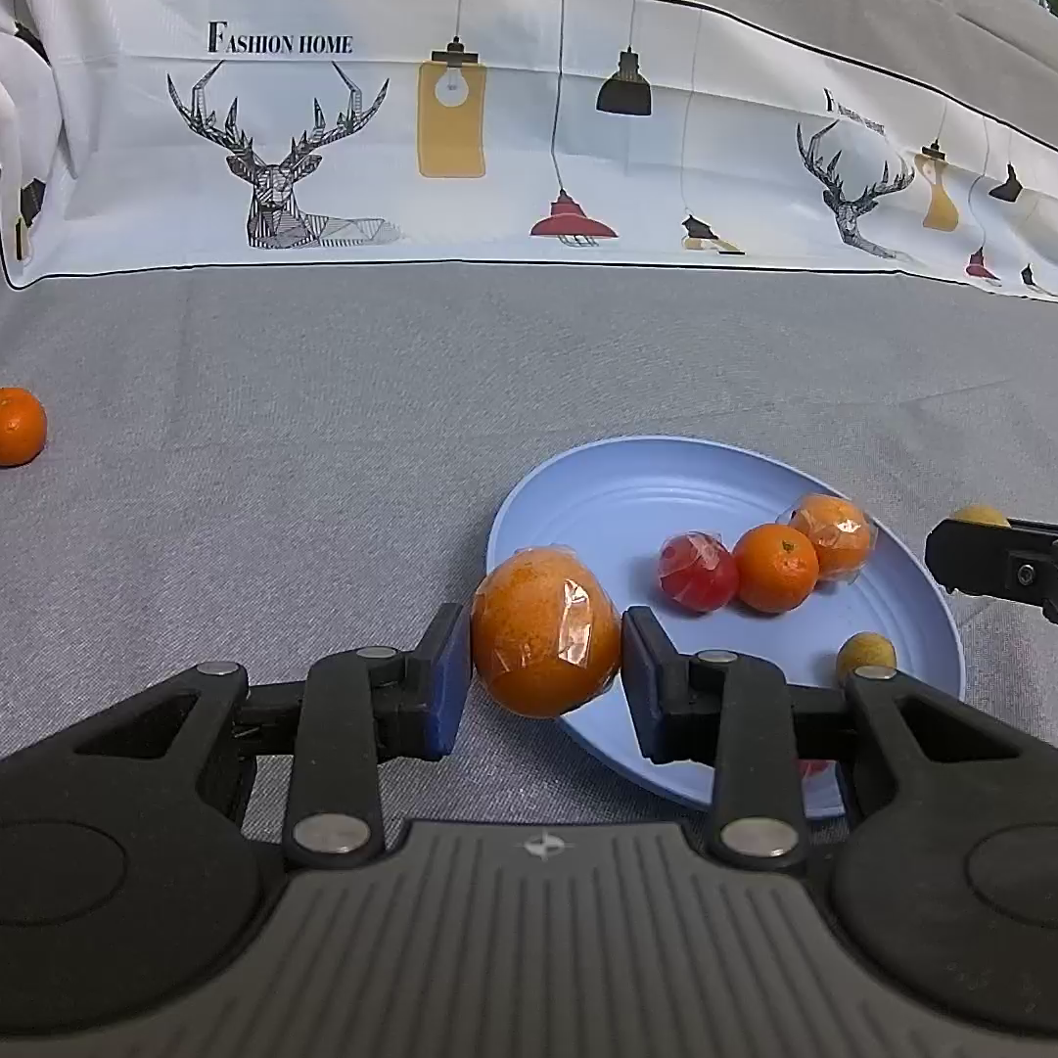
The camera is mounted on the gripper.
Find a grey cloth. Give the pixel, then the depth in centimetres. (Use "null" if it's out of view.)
[279, 381], 37.2 cm
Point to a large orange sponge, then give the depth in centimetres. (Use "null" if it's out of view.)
null
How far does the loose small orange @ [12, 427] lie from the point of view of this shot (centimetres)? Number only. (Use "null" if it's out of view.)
26.6
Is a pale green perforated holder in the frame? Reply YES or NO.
NO.
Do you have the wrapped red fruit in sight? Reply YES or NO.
YES.
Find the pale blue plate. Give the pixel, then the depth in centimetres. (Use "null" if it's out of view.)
[631, 479], 33.8 cm
